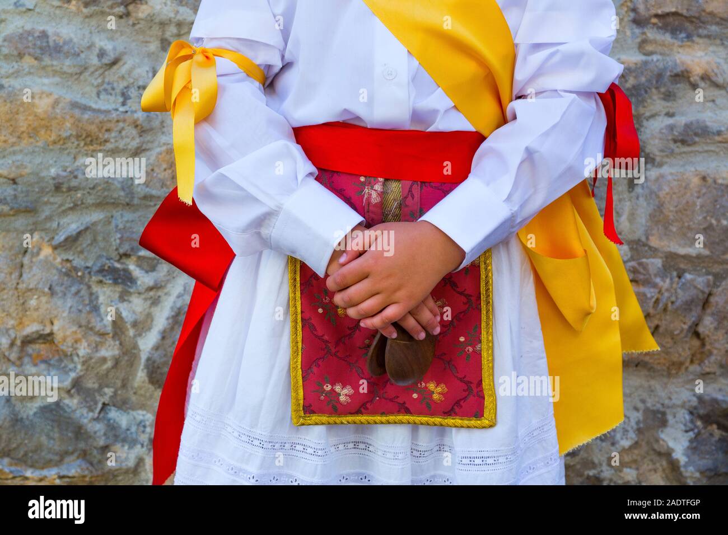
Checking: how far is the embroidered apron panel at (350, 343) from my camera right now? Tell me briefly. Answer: 1.28 metres from the camera.
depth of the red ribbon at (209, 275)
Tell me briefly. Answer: Estimated at 1.37 metres.
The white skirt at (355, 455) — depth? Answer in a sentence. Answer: It's roughly 1.31 metres from the lens.
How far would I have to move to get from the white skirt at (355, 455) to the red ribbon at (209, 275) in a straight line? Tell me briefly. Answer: Around 0.30 metres, point to point.
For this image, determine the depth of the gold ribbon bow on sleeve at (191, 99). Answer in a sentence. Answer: I'd say 1.23 metres.
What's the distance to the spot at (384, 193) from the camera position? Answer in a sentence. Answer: It's about 1.26 metres away.
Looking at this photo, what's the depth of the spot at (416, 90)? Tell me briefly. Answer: Roughly 1.25 metres from the viewpoint.
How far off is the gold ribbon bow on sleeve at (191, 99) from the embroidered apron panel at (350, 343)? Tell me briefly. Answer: About 0.35 metres, straight-line.
